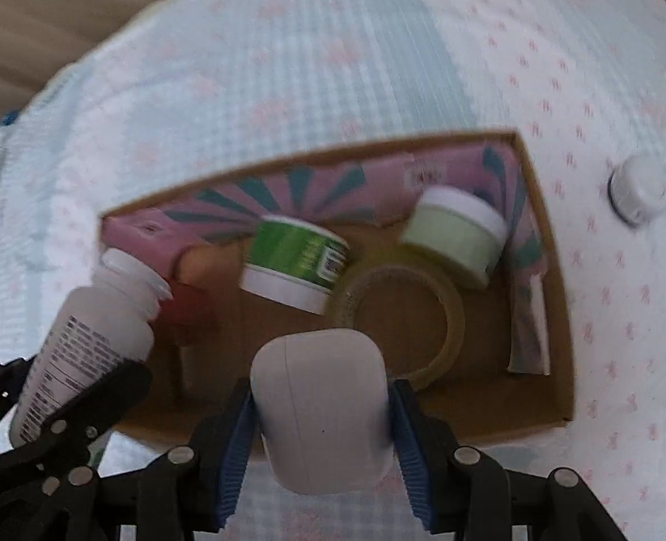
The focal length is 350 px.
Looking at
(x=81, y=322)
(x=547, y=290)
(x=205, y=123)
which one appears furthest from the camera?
(x=205, y=123)

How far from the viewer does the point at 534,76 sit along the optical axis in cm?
25.8

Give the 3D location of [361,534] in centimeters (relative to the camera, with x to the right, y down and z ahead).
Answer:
(2.5, 20.5, 21.4)

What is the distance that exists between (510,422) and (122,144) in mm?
491

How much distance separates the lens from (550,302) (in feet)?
0.49

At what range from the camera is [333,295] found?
0.23 metres

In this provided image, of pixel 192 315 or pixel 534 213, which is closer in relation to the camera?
pixel 534 213

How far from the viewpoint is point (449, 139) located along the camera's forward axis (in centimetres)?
17.6

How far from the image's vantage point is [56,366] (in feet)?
0.35

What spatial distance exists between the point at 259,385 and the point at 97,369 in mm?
72

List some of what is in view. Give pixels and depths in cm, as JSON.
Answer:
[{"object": "green-labelled tub", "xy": [295, 264], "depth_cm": 21.7}, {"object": "bottle", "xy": [93, 346], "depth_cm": 11.4}, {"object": "tape roll", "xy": [405, 318], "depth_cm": 24.5}, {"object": "pale green jar", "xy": [456, 235], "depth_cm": 19.3}, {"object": "white earbud case", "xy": [323, 414], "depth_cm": 9.7}]

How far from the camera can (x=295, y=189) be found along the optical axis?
0.22 m

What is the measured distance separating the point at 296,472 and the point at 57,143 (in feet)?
2.14

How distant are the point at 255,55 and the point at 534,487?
17.30 inches

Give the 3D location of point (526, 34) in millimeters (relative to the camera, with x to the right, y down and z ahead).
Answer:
(210, -259, 268)

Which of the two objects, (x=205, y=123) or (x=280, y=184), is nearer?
(x=280, y=184)

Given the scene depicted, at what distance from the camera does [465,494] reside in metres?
0.06

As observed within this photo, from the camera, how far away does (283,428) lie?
3.96 inches
